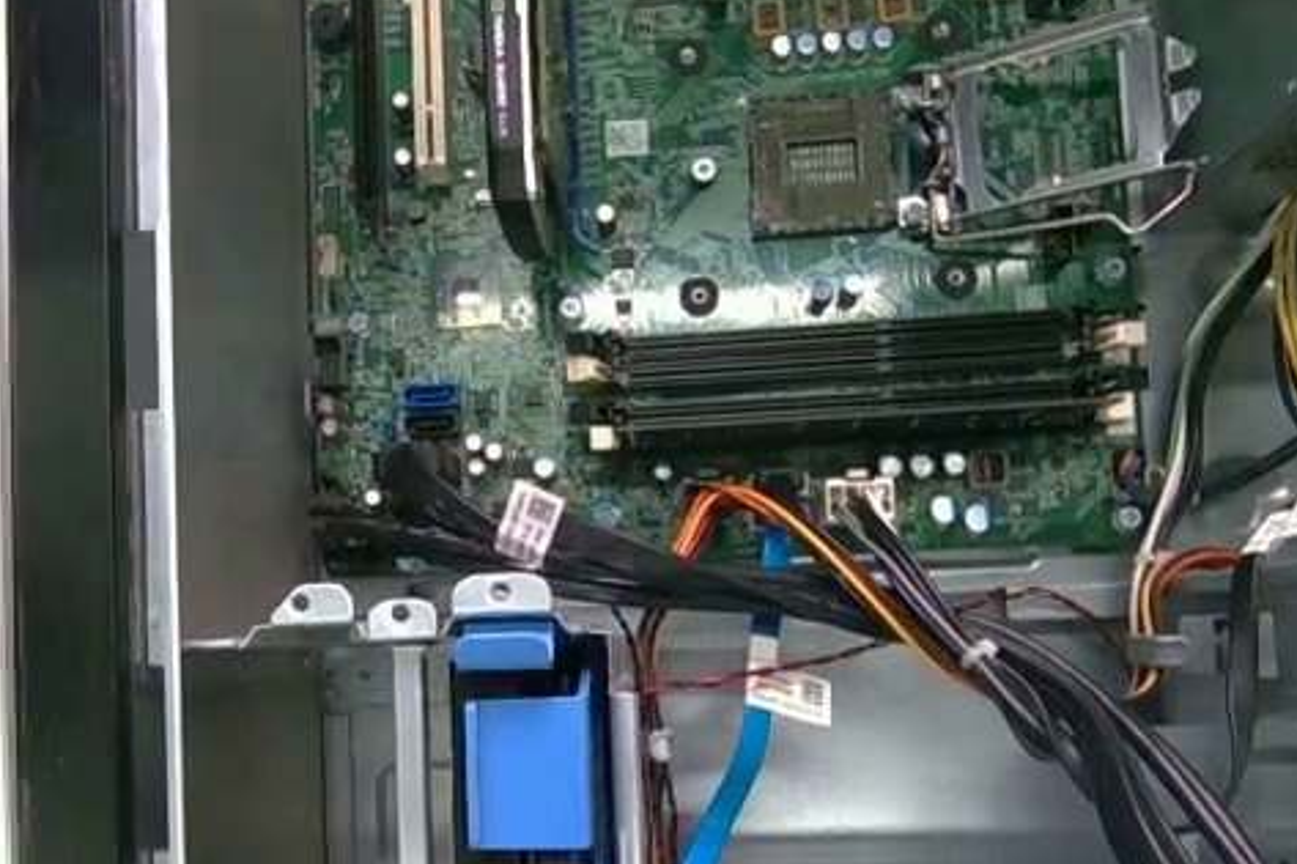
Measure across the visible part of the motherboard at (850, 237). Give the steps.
Actual span ≈ 24.6 cm
Opposite edges: (316, 237), (1139, 237)
Span in the image = 1139 - 316 = 823 px
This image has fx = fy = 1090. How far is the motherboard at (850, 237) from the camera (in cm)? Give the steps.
Distance from the camera = focal length · actual span / span in the image = 1090 · 24.6 / 823 = 32.6 cm
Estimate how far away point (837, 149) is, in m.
0.325
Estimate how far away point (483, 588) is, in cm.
19.1
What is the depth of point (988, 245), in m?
0.319
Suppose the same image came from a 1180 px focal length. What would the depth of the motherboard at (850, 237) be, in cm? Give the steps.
Distance from the camera = focal length · actual span / span in the image = 1180 · 24.6 / 823 = 35.3 cm
